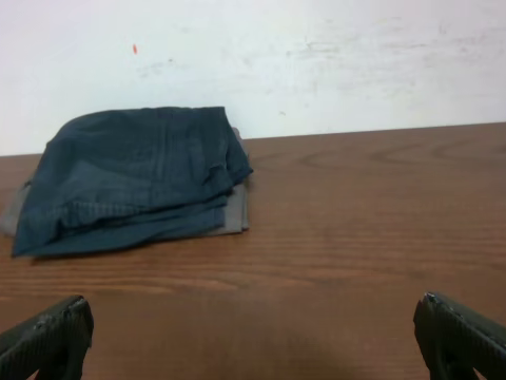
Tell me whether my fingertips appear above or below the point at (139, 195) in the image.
In the image, the fingertips are below the point at (139, 195).

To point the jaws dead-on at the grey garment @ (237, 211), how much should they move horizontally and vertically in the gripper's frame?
Move the gripper 1.9 cm to the left and 12.5 cm down.

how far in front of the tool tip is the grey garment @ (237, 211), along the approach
27.7 cm in the pointing direction.

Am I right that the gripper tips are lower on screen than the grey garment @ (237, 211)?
Yes.

